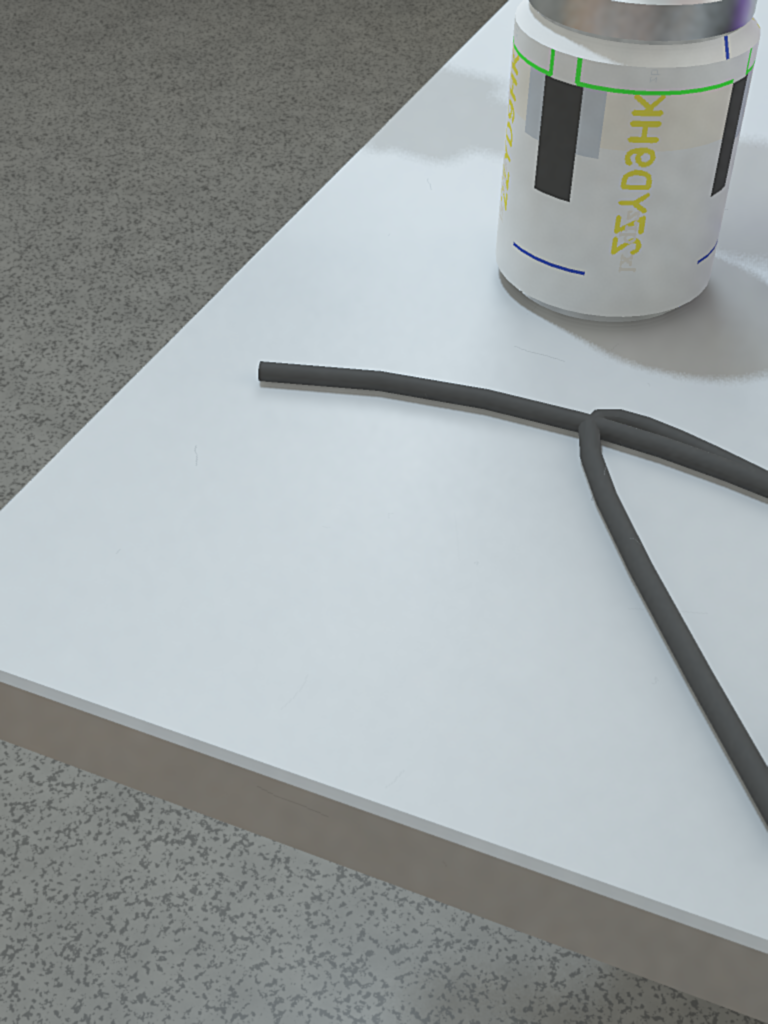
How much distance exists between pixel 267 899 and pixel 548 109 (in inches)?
34.08

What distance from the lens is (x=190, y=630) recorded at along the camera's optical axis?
34.3 cm

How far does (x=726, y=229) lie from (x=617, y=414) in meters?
0.151

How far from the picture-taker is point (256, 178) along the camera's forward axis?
7.179 feet

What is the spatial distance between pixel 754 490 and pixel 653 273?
0.098 meters

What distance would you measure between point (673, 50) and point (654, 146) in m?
0.030

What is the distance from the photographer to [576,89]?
409mm

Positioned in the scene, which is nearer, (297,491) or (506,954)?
(297,491)

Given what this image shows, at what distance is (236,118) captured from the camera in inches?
93.42

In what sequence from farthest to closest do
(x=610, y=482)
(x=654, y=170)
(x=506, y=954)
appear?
(x=506, y=954) > (x=654, y=170) > (x=610, y=482)

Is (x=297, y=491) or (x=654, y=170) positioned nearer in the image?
(x=297, y=491)

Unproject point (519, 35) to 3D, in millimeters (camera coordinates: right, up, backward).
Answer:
(45, 158, -423)

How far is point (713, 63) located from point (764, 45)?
12.11 inches

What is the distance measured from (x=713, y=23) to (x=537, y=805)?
248mm

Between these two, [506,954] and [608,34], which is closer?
[608,34]

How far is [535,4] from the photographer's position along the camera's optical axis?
414 millimetres

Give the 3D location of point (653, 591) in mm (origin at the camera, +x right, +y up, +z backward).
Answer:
(73, -22, -348)

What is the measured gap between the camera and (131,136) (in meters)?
2.306

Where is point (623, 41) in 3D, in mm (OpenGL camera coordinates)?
(75, 146, -398)

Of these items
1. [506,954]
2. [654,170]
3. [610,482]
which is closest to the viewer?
[610,482]

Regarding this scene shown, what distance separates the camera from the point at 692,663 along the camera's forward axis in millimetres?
328

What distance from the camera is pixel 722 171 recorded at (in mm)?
436

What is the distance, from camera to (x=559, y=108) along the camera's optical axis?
41.7 centimetres
